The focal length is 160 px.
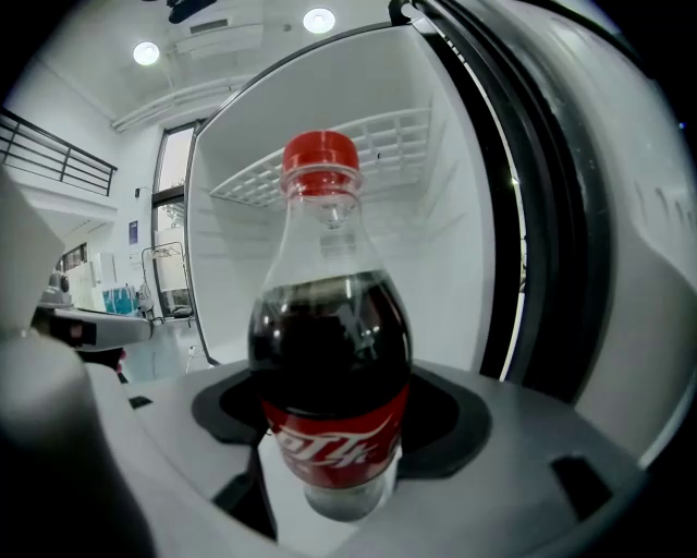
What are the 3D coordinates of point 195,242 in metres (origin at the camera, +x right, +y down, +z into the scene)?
(-0.249, -0.061, 0.222)

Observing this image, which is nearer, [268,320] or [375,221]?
[268,320]

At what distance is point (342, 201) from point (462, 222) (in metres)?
0.09

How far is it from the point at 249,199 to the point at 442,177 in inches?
13.32

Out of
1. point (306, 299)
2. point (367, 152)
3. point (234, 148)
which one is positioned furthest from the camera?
point (234, 148)

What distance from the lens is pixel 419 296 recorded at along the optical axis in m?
0.28

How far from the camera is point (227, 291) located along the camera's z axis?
0.28 m

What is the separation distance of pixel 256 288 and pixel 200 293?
12.4cm

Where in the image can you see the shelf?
(381,143)

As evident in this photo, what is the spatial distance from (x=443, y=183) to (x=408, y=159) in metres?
0.10

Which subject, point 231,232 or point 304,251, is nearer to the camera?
point 304,251

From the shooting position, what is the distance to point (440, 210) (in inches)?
6.24

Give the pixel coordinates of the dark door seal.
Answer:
(533, 217)

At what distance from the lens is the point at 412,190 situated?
0.884 ft

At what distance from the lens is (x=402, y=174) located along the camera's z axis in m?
0.24

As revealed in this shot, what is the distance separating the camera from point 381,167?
0.22 metres

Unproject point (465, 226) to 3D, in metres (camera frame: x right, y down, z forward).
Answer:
(0.090, -0.038, 0.100)

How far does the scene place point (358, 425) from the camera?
0.233ft

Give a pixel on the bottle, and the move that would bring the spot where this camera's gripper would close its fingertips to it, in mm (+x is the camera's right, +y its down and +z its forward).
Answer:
(330, 359), offset (2, -18, -40)

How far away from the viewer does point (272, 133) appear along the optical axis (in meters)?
0.22
